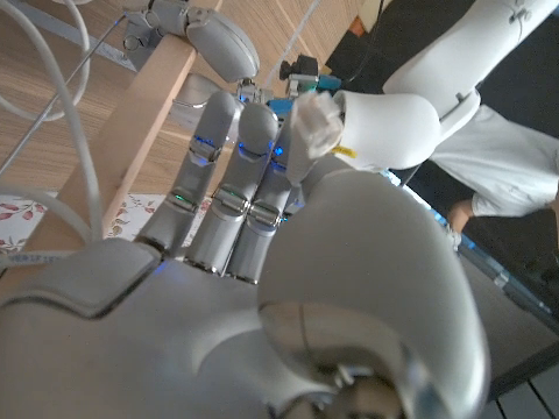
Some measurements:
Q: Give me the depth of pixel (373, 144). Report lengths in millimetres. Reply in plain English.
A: The estimated depth of pixel (373, 144) from the camera is 276 mm.
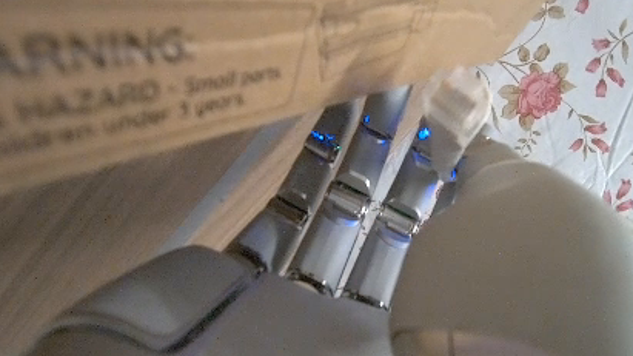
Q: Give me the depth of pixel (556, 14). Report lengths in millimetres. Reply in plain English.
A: The estimated depth of pixel (556, 14) from the camera is 424 mm.
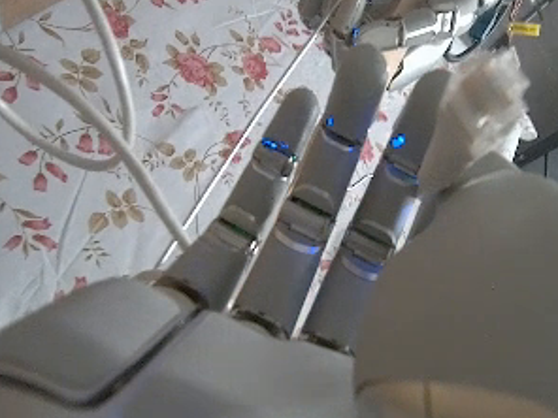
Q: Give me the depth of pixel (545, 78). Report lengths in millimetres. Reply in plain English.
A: The estimated depth of pixel (545, 78) from the camera is 1952 mm.
